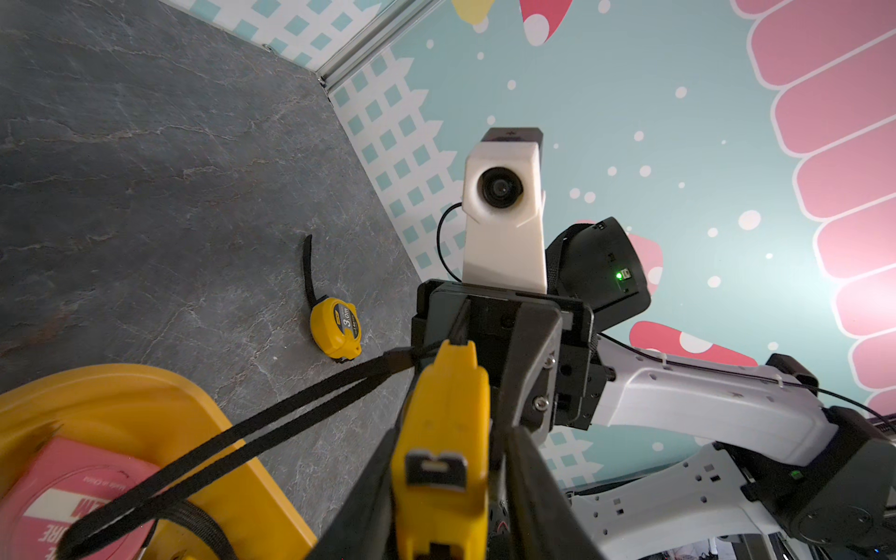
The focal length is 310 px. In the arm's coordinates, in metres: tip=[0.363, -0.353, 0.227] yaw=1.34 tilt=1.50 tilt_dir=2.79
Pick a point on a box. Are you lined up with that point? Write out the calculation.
Box: at (145, 388)
Where the gripper would land if it went straight down: below the image
Error right in the image ≈ -0.051 m
Error up in the image ≈ 0.051 m
Image right, in the arm's axes = (cos(yaw), sin(yaw)) = (cos(1.34), sin(1.34)) = (0.229, 0.973)
Image up, in the arm's axes = (-sin(yaw), cos(yaw)) = (-0.973, 0.229)
Move = error right · image right + error up · image up = -0.051 · (0.229, 0.973) + 0.051 · (-0.973, 0.229) = (-0.061, -0.038) m
Goal = tip + move = (0.363, -0.353) + (-0.061, -0.038) = (0.302, -0.391) m
Distance to move = √((-0.061)² + (-0.038)²) = 0.072 m
Lined up (within 0.02 m)? 0.072 ≥ 0.02, so no
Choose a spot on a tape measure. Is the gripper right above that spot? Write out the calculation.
Tape measure: at (446, 412)
Where the gripper would land if it went straight down: below the image
Error right in the image ≈ -0.022 m
Error up in the image ≈ -0.005 m, after correcting for the viewing angle (in raw pixels, the point is above the landing spot)
Image right, in the arm's axes = (cos(yaw), sin(yaw)) = (cos(1.34), sin(1.34)) = (0.229, 0.973)
Image up, in the arm's axes = (-sin(yaw), cos(yaw)) = (-0.973, 0.229)
Move = error right · image right + error up · image up = -0.022 · (0.229, 0.973) + (-0.005) · (-0.973, 0.229) = (0.000, -0.023) m
Goal = tip + move = (0.363, -0.353) + (0.000, -0.023) = (0.363, -0.376) m
Distance to move = √(0.000² + (-0.023)²) = 0.023 m
Lined up (within 0.02 m)? 0.023 ≥ 0.02, so no
